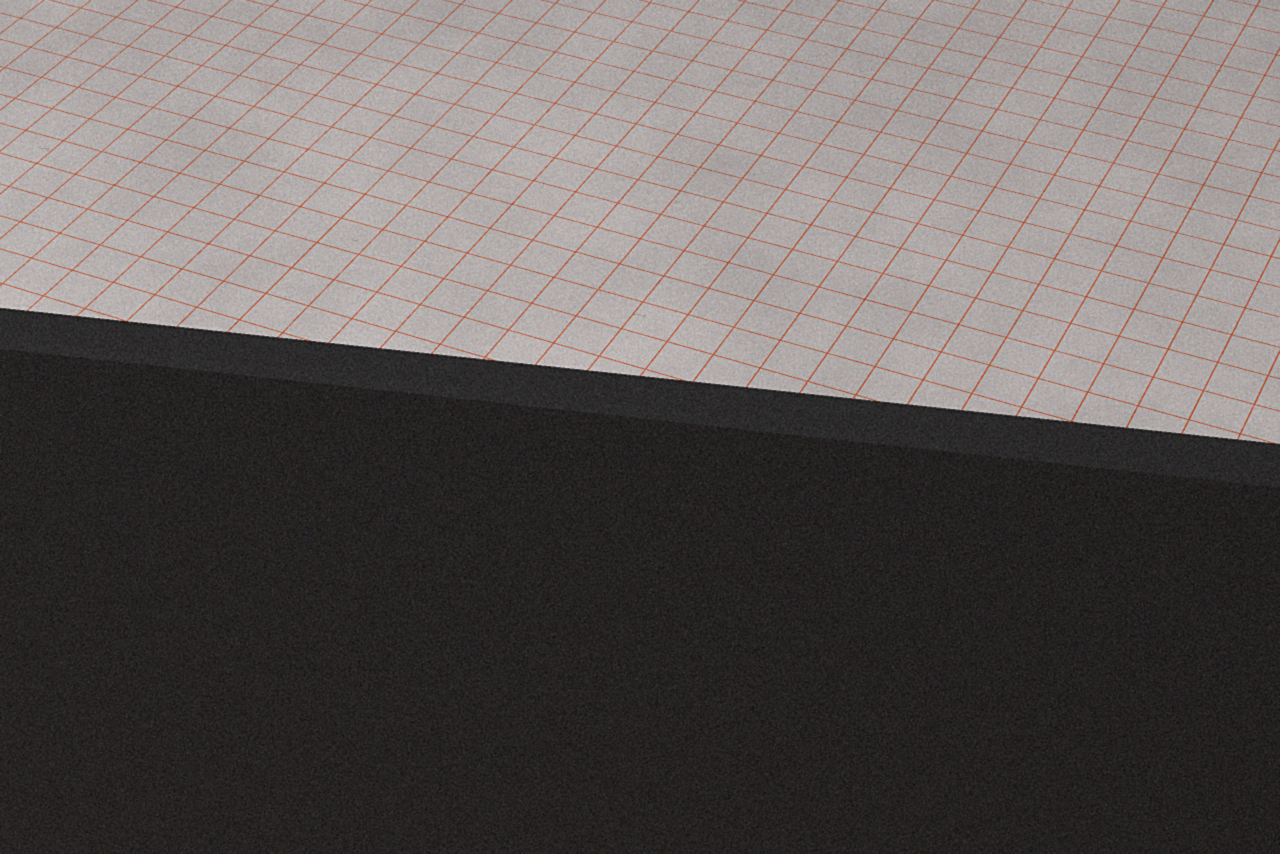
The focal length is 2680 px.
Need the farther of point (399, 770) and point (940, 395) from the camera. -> Point (940, 395).
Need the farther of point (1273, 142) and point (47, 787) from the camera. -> Point (1273, 142).
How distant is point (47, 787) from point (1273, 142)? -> 49.9 centimetres.
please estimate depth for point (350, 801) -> 42.8 centimetres.
